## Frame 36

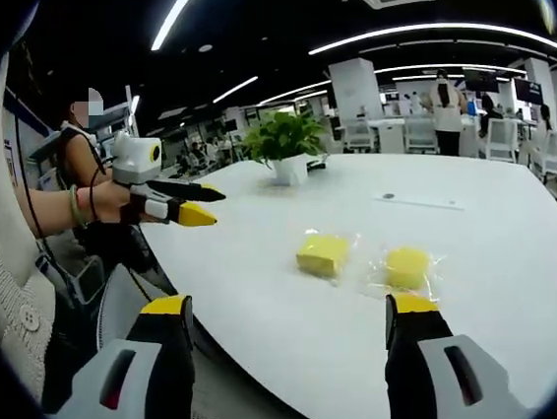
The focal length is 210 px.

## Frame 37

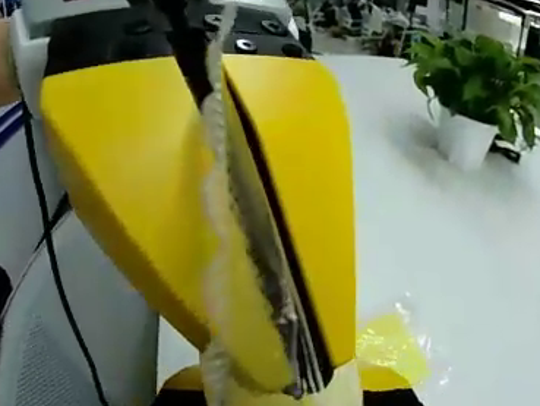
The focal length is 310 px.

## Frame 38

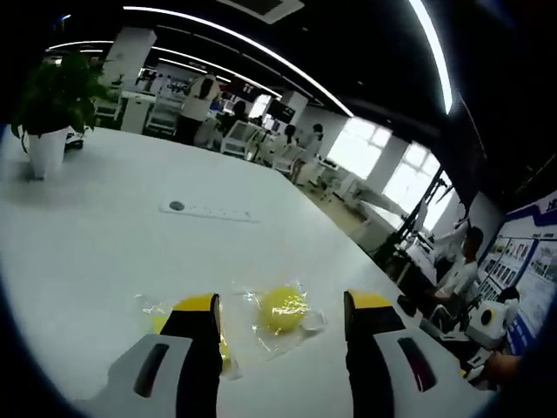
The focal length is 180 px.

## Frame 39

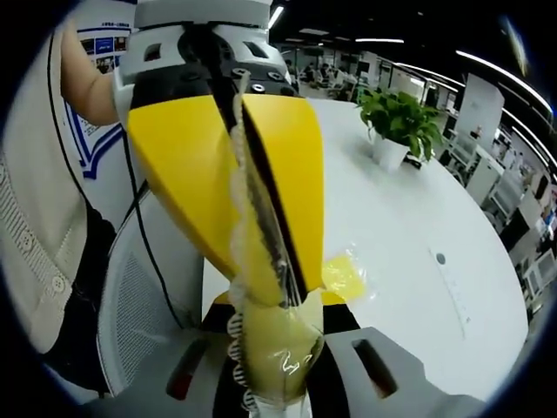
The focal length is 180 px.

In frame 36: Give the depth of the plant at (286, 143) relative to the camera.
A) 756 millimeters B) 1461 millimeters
A) 756 millimeters
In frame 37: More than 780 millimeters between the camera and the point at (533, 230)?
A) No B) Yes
A) No
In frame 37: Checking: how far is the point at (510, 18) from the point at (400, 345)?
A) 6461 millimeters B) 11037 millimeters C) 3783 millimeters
A) 6461 millimeters
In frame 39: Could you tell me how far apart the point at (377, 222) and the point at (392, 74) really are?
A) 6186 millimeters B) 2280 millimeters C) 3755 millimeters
A) 6186 millimeters
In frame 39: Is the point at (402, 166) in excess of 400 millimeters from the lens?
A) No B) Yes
B) Yes
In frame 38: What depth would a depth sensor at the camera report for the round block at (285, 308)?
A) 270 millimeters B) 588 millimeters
A) 270 millimeters
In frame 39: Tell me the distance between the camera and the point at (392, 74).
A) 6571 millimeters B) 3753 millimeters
B) 3753 millimeters
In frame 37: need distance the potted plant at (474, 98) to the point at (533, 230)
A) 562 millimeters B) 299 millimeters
B) 299 millimeters
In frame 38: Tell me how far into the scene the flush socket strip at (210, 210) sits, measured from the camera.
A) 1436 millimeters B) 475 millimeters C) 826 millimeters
B) 475 millimeters
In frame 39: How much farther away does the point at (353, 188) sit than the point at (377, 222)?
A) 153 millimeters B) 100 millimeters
B) 100 millimeters
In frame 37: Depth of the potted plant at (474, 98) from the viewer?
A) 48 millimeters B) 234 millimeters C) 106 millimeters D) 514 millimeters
D) 514 millimeters
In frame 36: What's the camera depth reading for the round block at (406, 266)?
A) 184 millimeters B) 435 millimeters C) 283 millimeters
C) 283 millimeters
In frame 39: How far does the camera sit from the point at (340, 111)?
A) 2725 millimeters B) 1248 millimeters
B) 1248 millimeters
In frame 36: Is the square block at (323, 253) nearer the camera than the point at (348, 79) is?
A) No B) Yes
B) Yes
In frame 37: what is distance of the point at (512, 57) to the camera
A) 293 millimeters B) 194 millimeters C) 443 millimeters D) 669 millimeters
C) 443 millimeters
